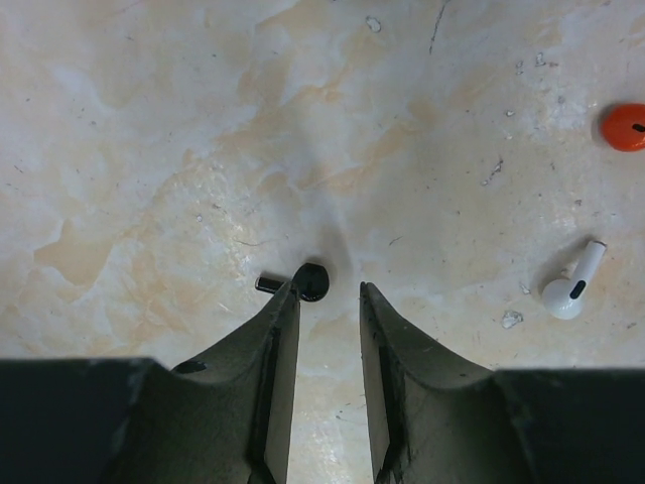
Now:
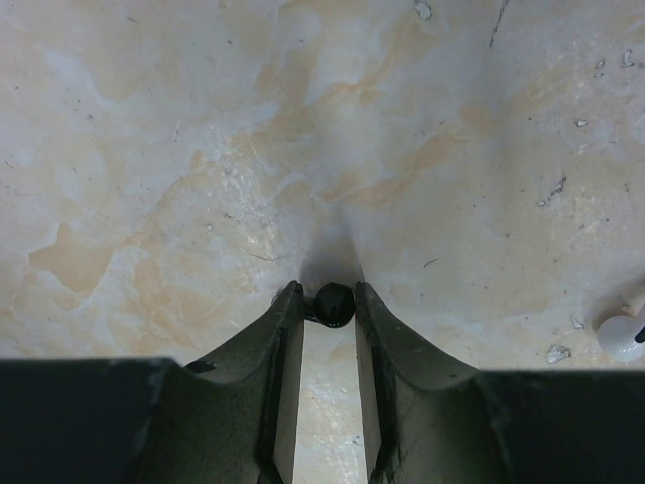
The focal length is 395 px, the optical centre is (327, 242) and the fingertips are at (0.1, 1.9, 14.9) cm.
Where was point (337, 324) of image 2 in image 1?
[313, 298]
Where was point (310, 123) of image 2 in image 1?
[285, 121]
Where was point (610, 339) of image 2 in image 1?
[550, 298]
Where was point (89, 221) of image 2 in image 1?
[90, 217]
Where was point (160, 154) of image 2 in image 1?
[155, 154]
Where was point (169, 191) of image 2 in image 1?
[163, 186]
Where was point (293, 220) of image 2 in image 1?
[273, 208]
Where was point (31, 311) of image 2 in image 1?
[34, 306]
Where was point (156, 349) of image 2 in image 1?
[152, 337]
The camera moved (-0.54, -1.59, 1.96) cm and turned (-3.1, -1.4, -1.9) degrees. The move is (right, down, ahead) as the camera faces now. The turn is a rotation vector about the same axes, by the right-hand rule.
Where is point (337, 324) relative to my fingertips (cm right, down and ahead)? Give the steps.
In image 1: (313, 298)
Lens distortion: small
With the camera's turn undone = (313, 298) rotated by (3.1, 1.4, 1.9) degrees = (321, 276)
Disparity in y = 276 - 324 = -48 px
Pixels from centre = 276 - 242 = 34 px
Depth = (focal length × move down - pixels from centre × move ahead) / disparity = (395 × (-1.59) - 34 × 1.96) / (-48) = (-628.05 - 66.64) / (-48) = -694.69 / (-48) = 14.5 cm
Right of the camera = (x - centre x) × depth / focal length = (337 - 327) × 14.5 / 395 = 0.4 cm
Down from the camera = (y - centre y) × depth / focal length = (324 - 242) × 14.5 / 395 = 3.0 cm
Offset = (right, down, depth) - fingertips = (0.4, 3.0, 14.5) - (0.1, 1.9, 14.9) = (0.3, 1.1, -0.4) cm
Between the fingers? yes
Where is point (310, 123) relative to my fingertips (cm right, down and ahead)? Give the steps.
In image 1: (285, 121)
Lens distortion: small
With the camera's turn undone = (285, 121) rotated by (3.1, 1.4, 1.9) degrees = (299, 96)
Disparity in y = 96 - 123 = -27 px
Pixels from centre = 96 - 242 = -146 px
Depth = (focal length × move down - pixels from centre × move ahead) / disparity = (395 × (-1.59) - (-146) × 1.96) / (-27) = (-628.05 - (-286.16)) / (-27) = -341.89 / (-27) = 12.7 cm
Right of the camera = (x - centre x) × depth / focal length = (310 - 327) × 12.7 / 395 = -0.5 cm
Down from the camera = (y - centre y) × depth / focal length = (123 - 242) × 12.7 / 395 = -3.8 cm
Offset = (right, down, depth) - fingertips = (-0.5, -3.8, 12.7) - (0.1, 1.9, 14.9) = (-0.6, -5.7, -2.2) cm
Between the fingers? no
